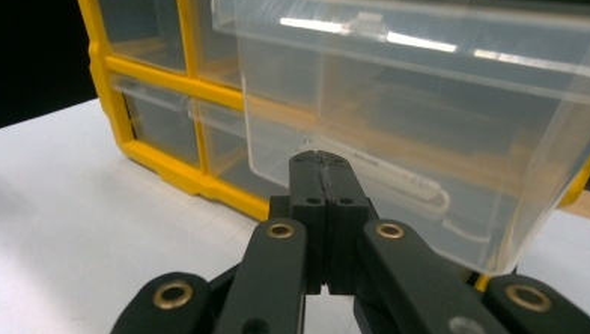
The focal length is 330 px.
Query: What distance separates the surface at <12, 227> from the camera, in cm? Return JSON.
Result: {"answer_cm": 28.4}
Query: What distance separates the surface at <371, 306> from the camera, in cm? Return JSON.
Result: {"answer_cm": 7.5}
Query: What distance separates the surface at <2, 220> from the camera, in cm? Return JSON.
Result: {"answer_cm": 29.0}
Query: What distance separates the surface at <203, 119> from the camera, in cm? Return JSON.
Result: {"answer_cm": 26.2}
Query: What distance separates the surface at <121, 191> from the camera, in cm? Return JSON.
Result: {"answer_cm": 33.0}
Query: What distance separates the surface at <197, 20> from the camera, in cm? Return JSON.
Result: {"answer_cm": 23.7}
